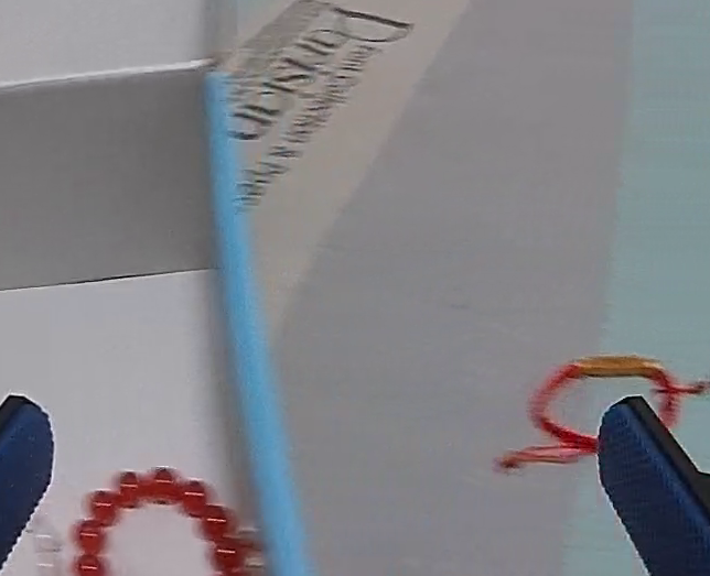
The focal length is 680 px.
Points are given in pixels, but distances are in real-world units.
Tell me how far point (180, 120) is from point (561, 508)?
227mm

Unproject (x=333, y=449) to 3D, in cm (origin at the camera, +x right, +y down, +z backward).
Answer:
(-0.9, 6.9, -28.4)

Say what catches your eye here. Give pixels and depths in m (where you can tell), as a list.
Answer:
- red cord bracelet [602, 400]
- pale striped counter [536, 163]: 0.413 m

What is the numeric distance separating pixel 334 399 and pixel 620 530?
138mm

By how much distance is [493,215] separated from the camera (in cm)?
38.0

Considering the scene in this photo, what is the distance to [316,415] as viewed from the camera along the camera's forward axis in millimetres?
295

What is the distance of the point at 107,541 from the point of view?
0.816ft

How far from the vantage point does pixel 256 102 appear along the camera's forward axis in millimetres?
442

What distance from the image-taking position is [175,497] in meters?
0.26

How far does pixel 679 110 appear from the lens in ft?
1.53

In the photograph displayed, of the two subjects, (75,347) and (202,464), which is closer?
(202,464)

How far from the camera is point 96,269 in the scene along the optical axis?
32.3cm

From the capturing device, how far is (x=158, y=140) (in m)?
0.27

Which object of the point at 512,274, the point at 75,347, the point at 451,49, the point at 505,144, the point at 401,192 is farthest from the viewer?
the point at 451,49

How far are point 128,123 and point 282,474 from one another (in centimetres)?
17.1

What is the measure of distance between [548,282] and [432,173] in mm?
101

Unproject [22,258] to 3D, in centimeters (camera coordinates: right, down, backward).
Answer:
(-16.3, -1.2, -30.6)

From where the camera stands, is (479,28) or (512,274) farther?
(479,28)
